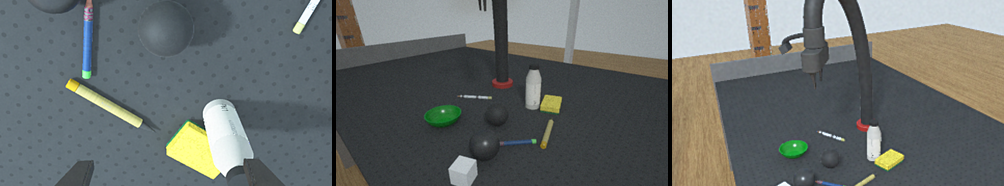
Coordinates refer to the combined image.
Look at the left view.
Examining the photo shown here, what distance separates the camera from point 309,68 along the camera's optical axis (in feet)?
1.44

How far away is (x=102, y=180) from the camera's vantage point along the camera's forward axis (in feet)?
1.72

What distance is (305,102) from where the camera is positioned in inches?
18.31

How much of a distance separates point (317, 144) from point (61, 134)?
15.31 inches

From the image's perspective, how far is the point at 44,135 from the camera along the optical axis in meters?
0.48

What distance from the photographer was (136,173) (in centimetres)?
52.0

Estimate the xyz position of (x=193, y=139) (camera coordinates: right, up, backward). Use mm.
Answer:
(39, -65, -461)

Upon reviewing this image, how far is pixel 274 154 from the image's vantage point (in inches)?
20.02

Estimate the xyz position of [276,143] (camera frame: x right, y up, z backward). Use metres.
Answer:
(0.170, -0.078, -0.499)

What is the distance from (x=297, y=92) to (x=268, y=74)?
0.178 ft

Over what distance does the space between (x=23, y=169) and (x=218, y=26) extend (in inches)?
14.48

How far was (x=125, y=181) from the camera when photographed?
0.53 metres

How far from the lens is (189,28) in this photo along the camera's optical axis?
1.167ft

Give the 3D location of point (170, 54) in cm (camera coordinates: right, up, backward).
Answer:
(0.5, 4.4, -36.5)

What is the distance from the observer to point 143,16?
1.176 ft

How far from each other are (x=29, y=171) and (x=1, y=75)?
0.546ft
